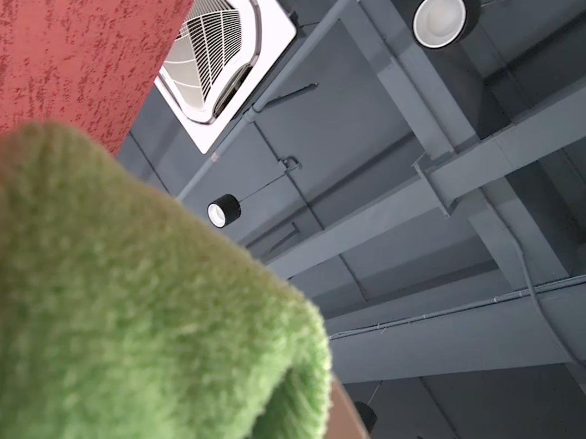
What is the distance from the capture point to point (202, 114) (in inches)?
84.58

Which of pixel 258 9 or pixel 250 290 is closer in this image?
pixel 250 290

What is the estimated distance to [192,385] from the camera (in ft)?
0.187

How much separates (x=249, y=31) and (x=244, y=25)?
37 mm

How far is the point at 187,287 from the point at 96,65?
0.504 meters

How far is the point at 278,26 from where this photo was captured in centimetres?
173.1

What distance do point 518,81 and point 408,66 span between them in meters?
0.636

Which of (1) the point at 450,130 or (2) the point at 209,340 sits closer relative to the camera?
(2) the point at 209,340

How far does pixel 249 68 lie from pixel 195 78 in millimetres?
373

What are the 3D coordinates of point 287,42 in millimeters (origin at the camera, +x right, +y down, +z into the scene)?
(-41, -742, 1742)

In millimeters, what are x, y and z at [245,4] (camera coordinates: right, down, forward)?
(-230, -920, 1746)

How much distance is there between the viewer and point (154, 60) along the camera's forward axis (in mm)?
547

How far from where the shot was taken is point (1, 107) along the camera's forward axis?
39.6cm

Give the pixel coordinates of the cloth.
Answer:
[74,341]

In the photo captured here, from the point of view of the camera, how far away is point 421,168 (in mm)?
1918

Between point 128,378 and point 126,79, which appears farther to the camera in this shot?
point 126,79

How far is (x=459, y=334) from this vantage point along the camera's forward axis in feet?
7.089

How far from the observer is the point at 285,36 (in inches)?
68.38
